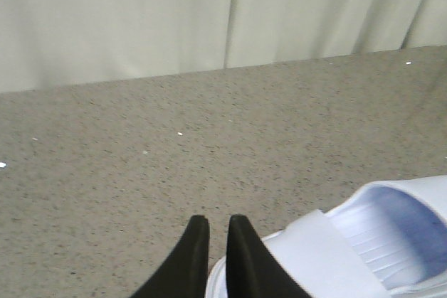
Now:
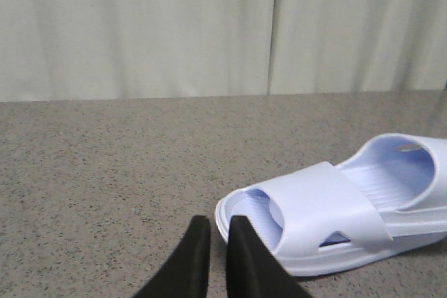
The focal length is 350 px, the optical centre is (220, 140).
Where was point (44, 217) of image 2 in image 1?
out of view
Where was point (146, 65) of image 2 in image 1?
[70, 41]
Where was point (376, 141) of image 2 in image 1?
[377, 185]
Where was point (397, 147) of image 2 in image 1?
[398, 189]
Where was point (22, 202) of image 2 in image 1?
out of view
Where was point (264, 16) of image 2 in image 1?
out of view
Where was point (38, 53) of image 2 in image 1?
out of view
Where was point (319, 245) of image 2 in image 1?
out of view
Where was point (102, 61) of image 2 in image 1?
[3, 40]
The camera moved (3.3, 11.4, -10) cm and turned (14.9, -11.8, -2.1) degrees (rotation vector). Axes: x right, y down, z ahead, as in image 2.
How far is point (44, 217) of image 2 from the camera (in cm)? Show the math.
Match in image 1: out of view, so can't triangulate
Depth ≈ 32.9 cm
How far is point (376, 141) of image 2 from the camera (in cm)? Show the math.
Match in image 1: (377, 185)
Lens distortion: small
Corrected for the turn = (377, 185) rotated by (-14.9, 11.8, 2.1) degrees = (488, 305)
Shift in y = 305 - 141 = 164 px
Pixels from centre = 305 - 140 = 165 px
Depth = (focal length × move down - pixels from centre × move ahead) / shift = (350 × 11.4 - 165 × (-10)) / 164 = (3990 - (-1650)) / 164 = 5640 / 164 = 34.4 cm
